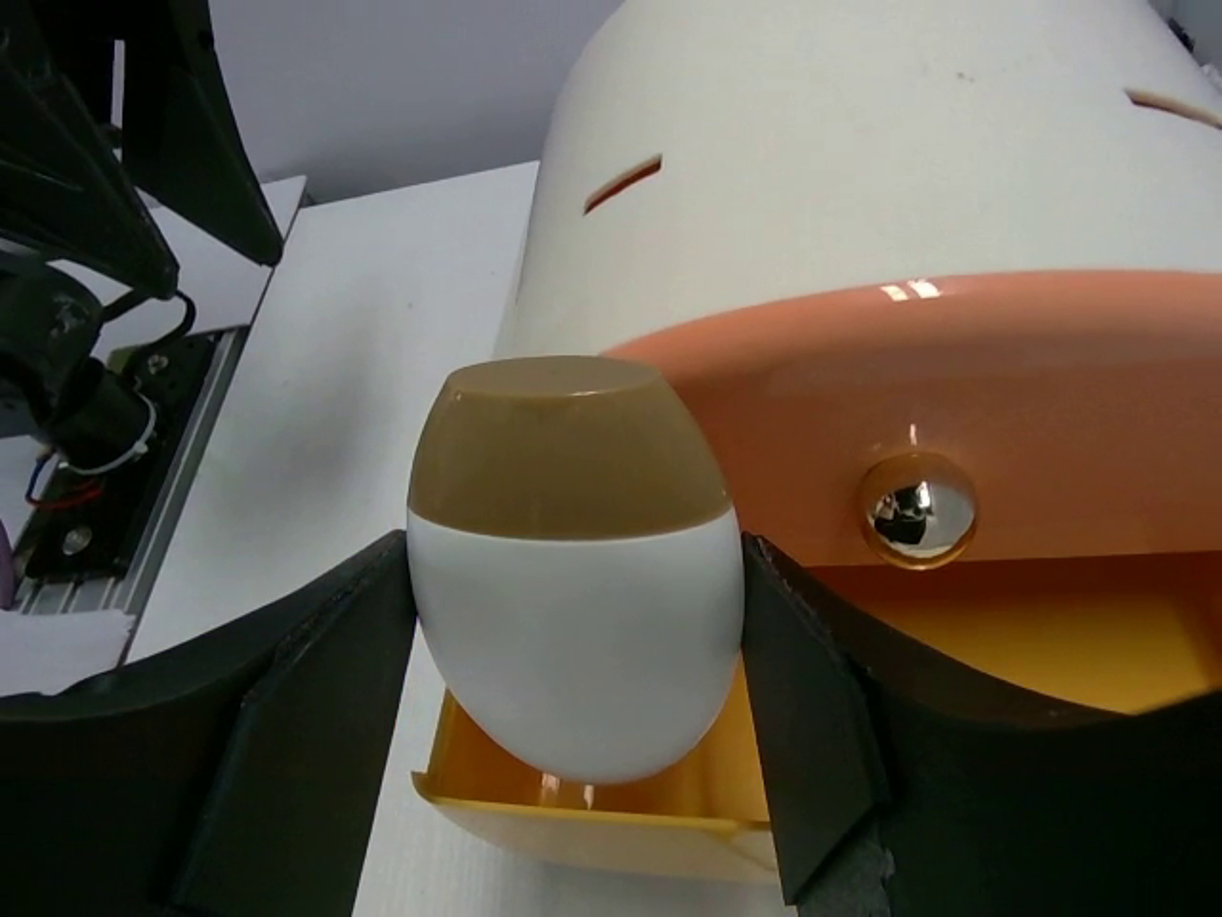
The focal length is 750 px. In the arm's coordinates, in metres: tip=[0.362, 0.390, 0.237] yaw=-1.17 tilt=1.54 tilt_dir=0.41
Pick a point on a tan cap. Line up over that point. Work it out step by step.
Tan cap: at (569, 463)
Spot straight below the gripper: (579, 553)
Error right in the image ~ 0.008 m
Error up in the image ~ -0.008 m, after correcting for the viewing angle (in raw pixels, the point is above the landing spot)
Image right, in the arm's axes = (cos(yaw), sin(yaw)) = (cos(-1.17), sin(-1.17)) = (0.390, -0.921)
Image up, in the arm's axes = (-sin(yaw), cos(yaw)) = (0.921, 0.390)
Move = error right * image right + error up * image up = 0.008 * (0.390, -0.921) + (-0.008) * (0.921, 0.390) = (-0.004, -0.010) m
Goal = tip + move = (0.362, 0.390) + (-0.004, -0.010) = (0.358, 0.380) m
Distance to move = sqrt((-0.004)**2 + (-0.010)**2) = 0.011 m
Already lined up (within 0.02 m)? 0.011 < 0.02, so yes
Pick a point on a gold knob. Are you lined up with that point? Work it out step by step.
Gold knob: at (915, 512)
Spot straight below the gripper: (579, 553)
Error right in the image ~ 0.065 m
Error up in the image ~ 0.003 m
Image right, in the arm's axes = (cos(yaw), sin(yaw)) = (cos(-1.17), sin(-1.17)) = (0.390, -0.921)
Image up, in the arm's axes = (-sin(yaw), cos(yaw)) = (0.921, 0.390)
Move = error right * image right + error up * image up = 0.065 * (0.390, -0.921) + 0.003 * (0.921, 0.390) = (0.028, -0.059) m
Goal = tip + move = (0.362, 0.390) + (0.028, -0.059) = (0.390, 0.331) m
Distance to move = sqrt(0.028**2 + (-0.059)**2) = 0.065 m
Lined up (within 0.02 m)? 0.065 >= 0.02, so no
